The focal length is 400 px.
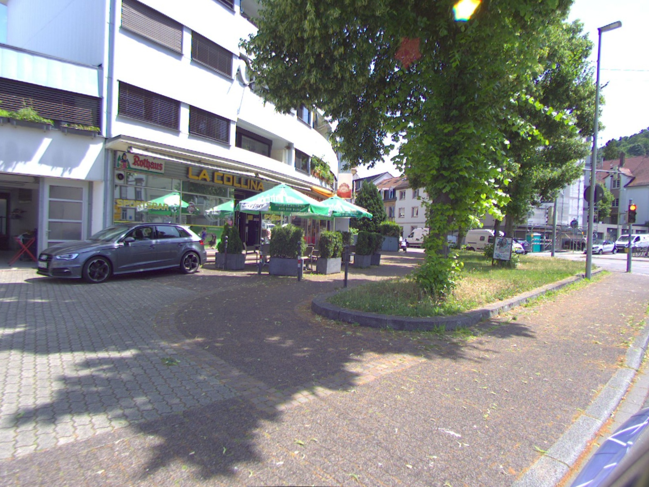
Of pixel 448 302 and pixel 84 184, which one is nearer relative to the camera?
pixel 448 302

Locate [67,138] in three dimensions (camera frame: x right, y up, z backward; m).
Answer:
(-7.50, 2.95, -11.26)

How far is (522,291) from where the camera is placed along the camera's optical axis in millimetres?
9194

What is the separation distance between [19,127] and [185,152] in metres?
4.58

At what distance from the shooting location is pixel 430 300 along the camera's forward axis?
268 inches

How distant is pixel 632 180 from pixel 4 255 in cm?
8271

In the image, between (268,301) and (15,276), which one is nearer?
(268,301)

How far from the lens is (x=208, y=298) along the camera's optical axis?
7706mm

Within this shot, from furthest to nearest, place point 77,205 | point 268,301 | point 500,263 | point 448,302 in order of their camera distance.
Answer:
point 500,263 → point 77,205 → point 268,301 → point 448,302

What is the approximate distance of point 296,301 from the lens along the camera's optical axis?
25.3ft

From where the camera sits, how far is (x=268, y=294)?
27.8 ft

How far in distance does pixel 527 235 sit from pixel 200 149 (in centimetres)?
4357

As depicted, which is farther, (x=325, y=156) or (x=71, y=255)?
(x=325, y=156)

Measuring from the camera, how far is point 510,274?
1250cm

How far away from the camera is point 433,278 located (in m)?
7.64

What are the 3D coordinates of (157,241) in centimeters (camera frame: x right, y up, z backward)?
(-441, 4, -1034)

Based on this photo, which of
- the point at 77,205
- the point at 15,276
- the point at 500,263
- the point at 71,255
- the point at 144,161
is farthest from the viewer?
the point at 500,263

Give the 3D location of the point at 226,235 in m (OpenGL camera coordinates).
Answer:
(-3.18, 0.26, -12.90)

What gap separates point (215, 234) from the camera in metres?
15.8

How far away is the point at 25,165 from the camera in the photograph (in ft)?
35.1

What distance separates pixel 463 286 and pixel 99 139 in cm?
1095

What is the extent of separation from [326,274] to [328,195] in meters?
9.19

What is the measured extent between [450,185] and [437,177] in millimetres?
347
